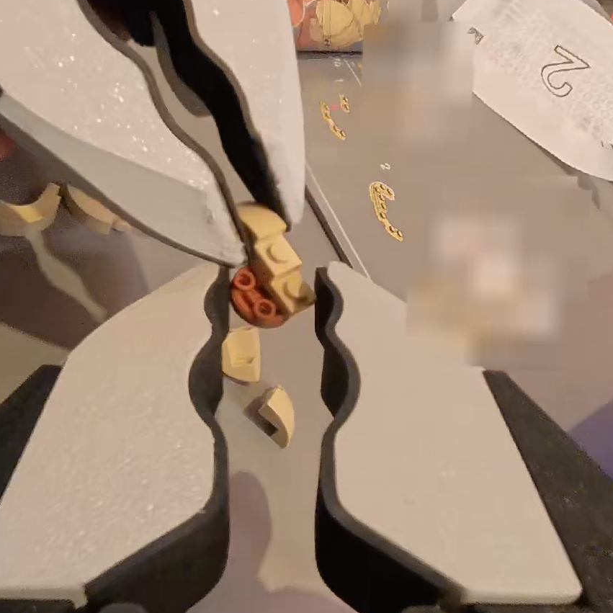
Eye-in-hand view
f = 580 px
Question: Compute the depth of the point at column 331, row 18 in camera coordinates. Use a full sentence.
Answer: The point at column 331, row 18 sits 28.9 centimeters from the camera.

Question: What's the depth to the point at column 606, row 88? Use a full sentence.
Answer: Looking through the camera, the point at column 606, row 88 is about 43.4 centimeters away.

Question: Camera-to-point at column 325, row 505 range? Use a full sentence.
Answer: Seen from the camera, the point at column 325, row 505 lies at a depth of 7.3 centimeters.

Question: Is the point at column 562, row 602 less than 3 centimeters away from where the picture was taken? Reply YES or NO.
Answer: NO.

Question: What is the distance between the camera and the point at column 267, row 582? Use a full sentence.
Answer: The z-distance from the camera to the point at column 267, row 582 is 17.5 centimeters.

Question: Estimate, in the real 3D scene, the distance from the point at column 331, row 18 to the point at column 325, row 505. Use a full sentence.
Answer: The distance of the point at column 331, row 18 from the point at column 325, row 505 is about 27.2 centimeters.

